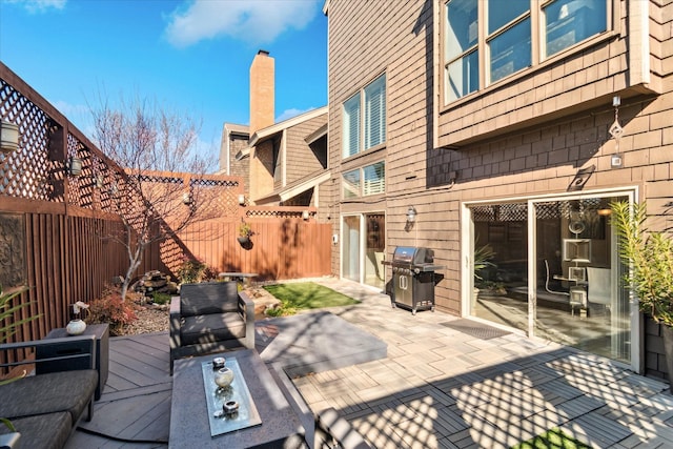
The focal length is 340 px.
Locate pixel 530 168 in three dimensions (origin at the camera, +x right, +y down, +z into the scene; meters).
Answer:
(2.70, -0.77, 4.68)

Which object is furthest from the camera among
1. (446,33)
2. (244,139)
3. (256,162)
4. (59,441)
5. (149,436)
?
(244,139)

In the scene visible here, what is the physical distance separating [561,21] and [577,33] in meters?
0.30

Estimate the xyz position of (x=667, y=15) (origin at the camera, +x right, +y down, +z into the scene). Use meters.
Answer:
(3.35, -2.12, 3.41)

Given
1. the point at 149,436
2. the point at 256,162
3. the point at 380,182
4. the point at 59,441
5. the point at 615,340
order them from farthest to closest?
the point at 256,162, the point at 380,182, the point at 615,340, the point at 149,436, the point at 59,441

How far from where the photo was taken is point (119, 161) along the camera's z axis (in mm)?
6230

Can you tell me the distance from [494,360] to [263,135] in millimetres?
11079

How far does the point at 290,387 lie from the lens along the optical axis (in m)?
3.19

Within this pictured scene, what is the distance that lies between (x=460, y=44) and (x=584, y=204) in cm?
318

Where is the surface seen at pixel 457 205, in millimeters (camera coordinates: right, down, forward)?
(2123, -331, 5883)

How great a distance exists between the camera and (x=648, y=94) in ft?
11.3

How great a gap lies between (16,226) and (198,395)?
2.58m

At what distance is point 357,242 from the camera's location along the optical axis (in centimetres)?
947

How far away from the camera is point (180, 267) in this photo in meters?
8.85

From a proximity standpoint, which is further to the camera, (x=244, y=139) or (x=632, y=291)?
(x=244, y=139)

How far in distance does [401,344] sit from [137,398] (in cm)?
307

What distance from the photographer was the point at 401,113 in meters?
7.37

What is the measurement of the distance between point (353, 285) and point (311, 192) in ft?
13.7

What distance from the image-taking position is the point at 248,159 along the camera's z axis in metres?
17.3

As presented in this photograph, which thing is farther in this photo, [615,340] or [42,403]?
[615,340]

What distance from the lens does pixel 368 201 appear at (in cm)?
870

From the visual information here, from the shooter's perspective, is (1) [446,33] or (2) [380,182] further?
(2) [380,182]

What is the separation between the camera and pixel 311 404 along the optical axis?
121 inches
